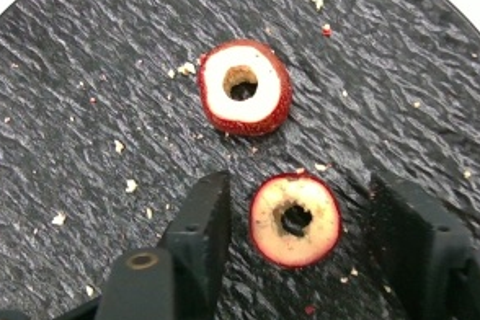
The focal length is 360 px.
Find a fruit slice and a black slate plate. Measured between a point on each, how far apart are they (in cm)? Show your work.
Fruit slice: at (244, 82), depth ≈ 11.5 cm
Black slate plate: at (90, 38), depth ≈ 12.6 cm
Gap across the image ≈ 5.9 cm
Depth gap = 12.6 − 11.5 = 1.1 cm
Distance = √(gap across the image² + depth gap²) = √(5.9² + 1.1²) = 6.0 cm
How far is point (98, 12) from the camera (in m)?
0.125
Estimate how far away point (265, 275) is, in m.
0.122
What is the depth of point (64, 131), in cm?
12.8
